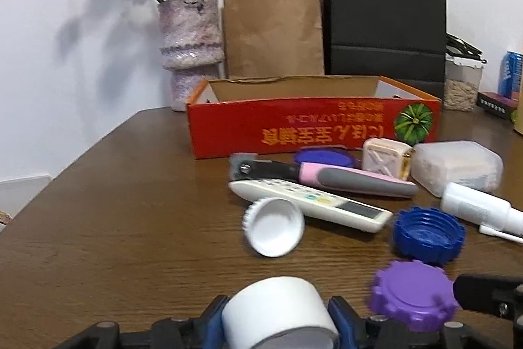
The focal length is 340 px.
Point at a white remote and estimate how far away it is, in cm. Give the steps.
Pixel: (317, 204)
Edge pixels: (233, 181), (386, 222)
Size in the image = √((386 - 233)² + (222 - 181)²) = 158 px
Actual size ≈ 12.9 cm
Depth = focal length × actual size / size in the image = 340 × 12.9 / 158 = 27.8 cm
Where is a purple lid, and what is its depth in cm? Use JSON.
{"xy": [413, 293], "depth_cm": 17.9}
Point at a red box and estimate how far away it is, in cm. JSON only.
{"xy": [278, 115], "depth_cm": 39.1}
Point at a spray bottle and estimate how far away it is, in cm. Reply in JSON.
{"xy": [474, 206], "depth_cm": 25.4}
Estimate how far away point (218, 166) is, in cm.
39.1
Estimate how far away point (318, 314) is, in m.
0.120
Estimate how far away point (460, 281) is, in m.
0.150
